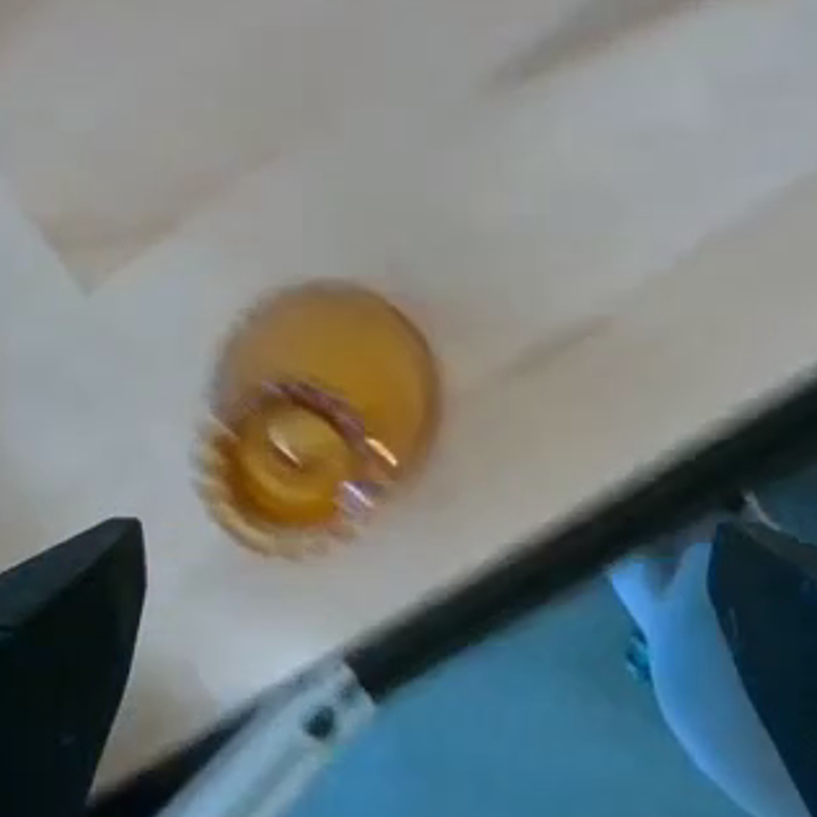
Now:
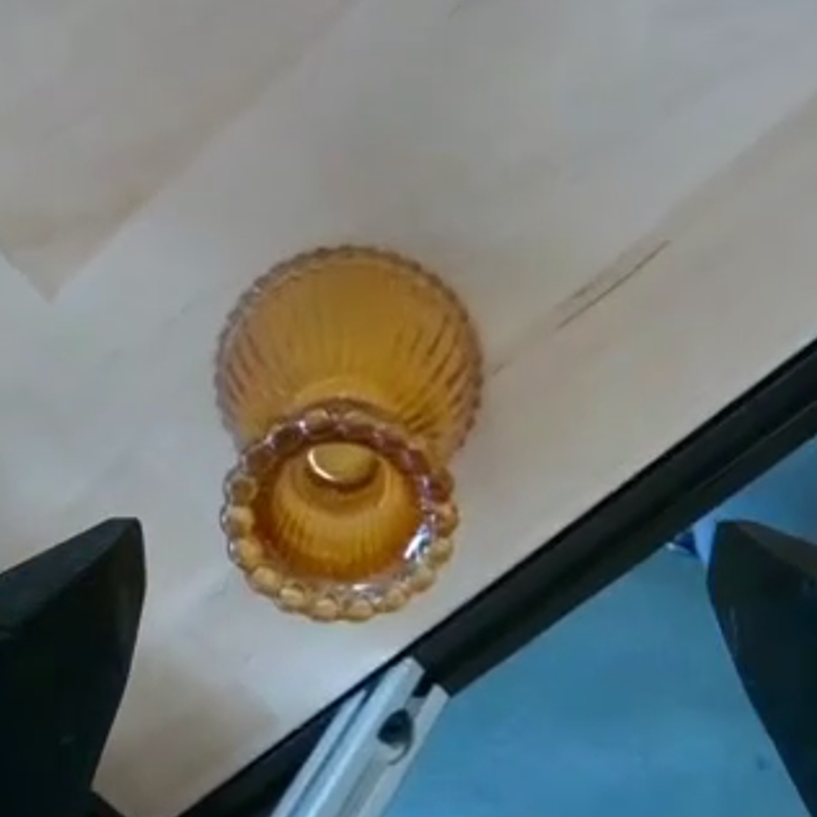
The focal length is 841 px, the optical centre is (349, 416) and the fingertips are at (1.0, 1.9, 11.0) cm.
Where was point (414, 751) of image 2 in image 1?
[335, 751]
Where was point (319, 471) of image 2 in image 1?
[284, 450]
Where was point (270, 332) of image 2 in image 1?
[261, 339]
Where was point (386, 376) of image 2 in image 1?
[352, 386]
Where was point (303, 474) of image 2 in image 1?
[271, 450]
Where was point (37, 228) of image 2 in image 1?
[84, 233]
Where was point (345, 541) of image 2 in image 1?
[291, 501]
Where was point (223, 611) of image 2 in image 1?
[185, 589]
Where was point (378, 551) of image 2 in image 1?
[316, 510]
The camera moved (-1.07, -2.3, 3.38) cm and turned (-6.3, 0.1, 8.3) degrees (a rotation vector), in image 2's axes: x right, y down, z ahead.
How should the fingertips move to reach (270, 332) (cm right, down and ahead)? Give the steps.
Same point in image 1: (261, 339)
Lens distortion: small
Corrected for the turn = (261, 339) rotated by (6.3, -0.1, -8.3) degrees = (241, 259)
Disparity in y = 259 - 332 = -73 px
Pixels from centre = 259 - 416 = -157 px
Depth = (focal length * move down - pixels from centre * move ahead) / disparity = (841 * (-2.3) - (-157) * 3.38) / (-73) = (-1934.3 - (-530.66)) / (-73) = -1403.64 / (-73) = 19.2 cm
Right of the camera = (x - centre x) * depth / focal length = (270 - 349) * 19.2 / 841 = -1.8 cm
Down from the camera = (y - centre y) * depth / focal length = (332 - 416) * 19.2 / 841 = -1.9 cm
From the fingertips = (right, down, depth) - fingertips = (-1.8, -1.9, 19.2) - (1.0, 1.9, 11.0) = (-2.8, -3.8, 8.2) cm
Between the fingers? no
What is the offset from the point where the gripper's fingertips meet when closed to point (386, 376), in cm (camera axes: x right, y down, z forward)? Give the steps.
Same point in image 1: (352, 386)
Lens distortion: small
Corrected for the turn = (352, 386) rotated by (6.3, -0.1, -8.3) degrees = (339, 293)
Disparity in y = 293 - 376 = -83 px
Pixels from centre = 293 - 416 = -123 px
Depth = (focal length * move down - pixels from centre * move ahead) / disparity = (841 * (-2.3) - (-123) * 3.38) / (-83) = (-1934.3 - (-415.74)) / (-83) = -1518.56 / (-83) = 18.3 cm
Right of the camera = (x - centre x) * depth / focal length = (386 - 349) * 18.3 / 841 = 0.8 cm
Down from the camera = (y - centre y) * depth / focal length = (376 - 416) * 18.3 / 841 = -0.9 cm
From the fingertips = (right, down, depth) - fingertips = (0.8, -0.9, 18.3) - (1.0, 1.9, 11.0) = (-0.2, -2.8, 7.3) cm
Between the fingers? no
